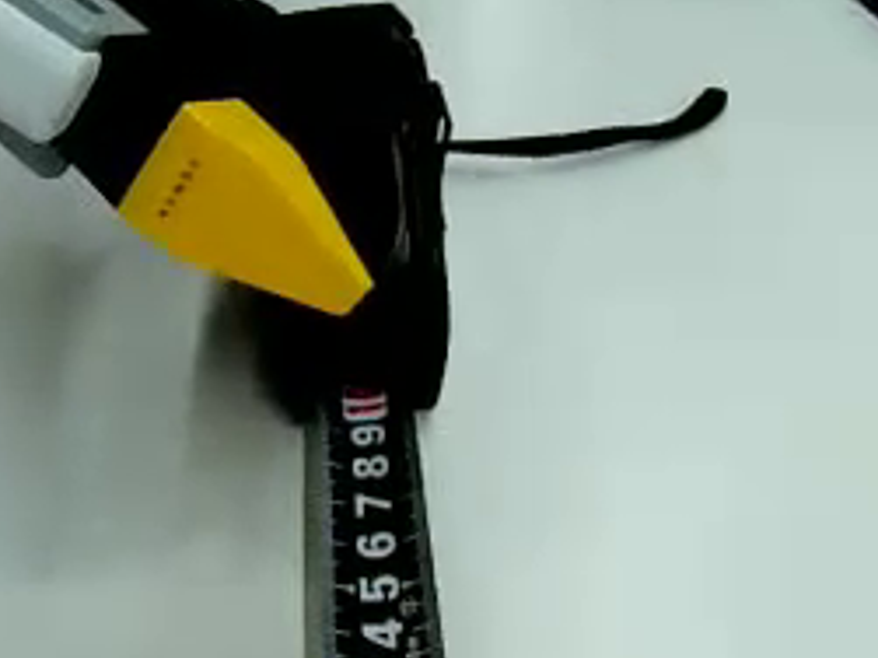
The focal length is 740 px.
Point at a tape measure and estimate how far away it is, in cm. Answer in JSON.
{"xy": [379, 652], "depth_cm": 12.3}
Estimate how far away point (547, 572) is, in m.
0.163
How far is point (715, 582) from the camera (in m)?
0.157
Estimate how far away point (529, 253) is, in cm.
22.9
